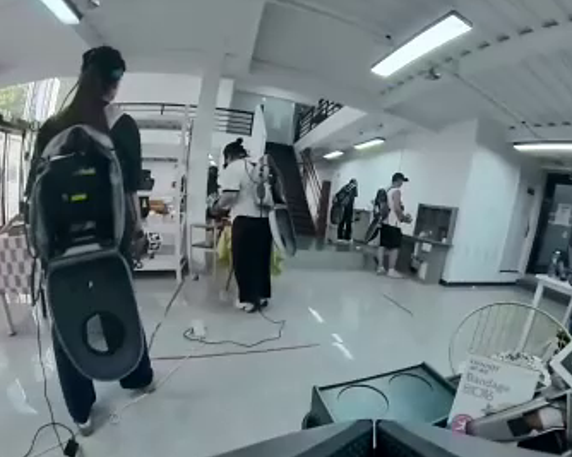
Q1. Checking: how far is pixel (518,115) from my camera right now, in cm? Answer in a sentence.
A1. In camera coordinates, pixel (518,115) has a depth of 269.6 cm.

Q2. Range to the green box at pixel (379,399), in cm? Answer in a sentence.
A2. The green box at pixel (379,399) has a depth from the camera of 33.0 cm.

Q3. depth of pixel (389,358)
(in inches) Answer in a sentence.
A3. In camera coordinates, pixel (389,358) has a depth of 61.8 in.

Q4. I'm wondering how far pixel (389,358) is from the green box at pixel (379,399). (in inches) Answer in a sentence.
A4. The real-world distance between the green box at pixel (379,399) and pixel (389,358) is approximately 59.6 in.

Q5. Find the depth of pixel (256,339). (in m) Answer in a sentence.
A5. The depth of pixel (256,339) is 1.865 m.

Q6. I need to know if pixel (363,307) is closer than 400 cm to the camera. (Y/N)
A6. Y.

